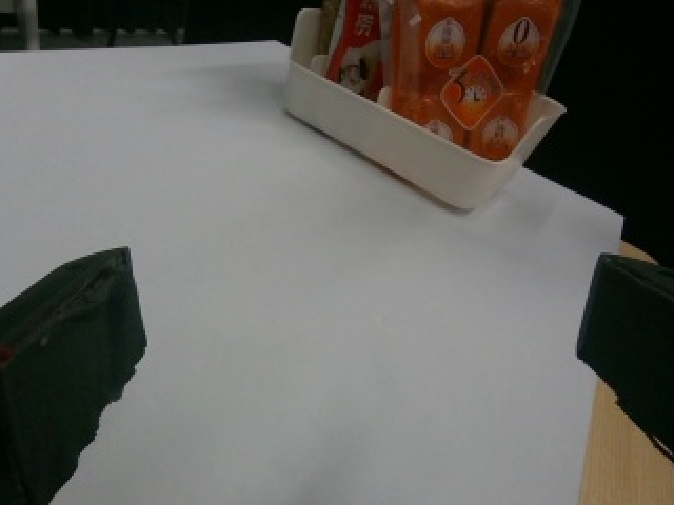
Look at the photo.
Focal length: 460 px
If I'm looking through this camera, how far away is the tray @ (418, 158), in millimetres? 381
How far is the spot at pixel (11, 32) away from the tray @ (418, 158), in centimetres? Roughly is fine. 218
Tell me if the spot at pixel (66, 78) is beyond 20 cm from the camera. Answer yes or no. yes
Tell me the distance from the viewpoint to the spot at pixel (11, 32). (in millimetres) 1818
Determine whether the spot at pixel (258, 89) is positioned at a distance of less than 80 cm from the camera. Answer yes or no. yes
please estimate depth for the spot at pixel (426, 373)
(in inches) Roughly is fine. 9
